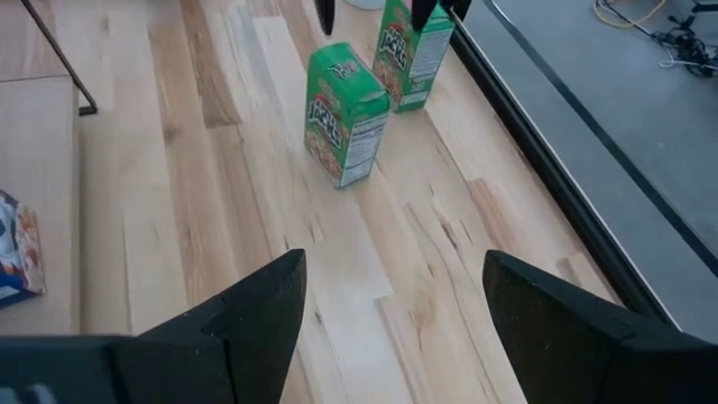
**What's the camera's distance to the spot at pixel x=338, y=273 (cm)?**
~34.5 cm

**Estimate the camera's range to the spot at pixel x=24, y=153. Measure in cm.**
~31.1 cm

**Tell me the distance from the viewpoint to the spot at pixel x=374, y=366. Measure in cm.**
~30.8 cm

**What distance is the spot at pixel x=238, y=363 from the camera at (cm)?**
~6.3 cm

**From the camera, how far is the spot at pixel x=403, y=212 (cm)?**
~38.9 cm

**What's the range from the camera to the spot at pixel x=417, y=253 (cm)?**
~36.7 cm

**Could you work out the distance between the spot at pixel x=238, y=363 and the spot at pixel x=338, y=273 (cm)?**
~28.5 cm

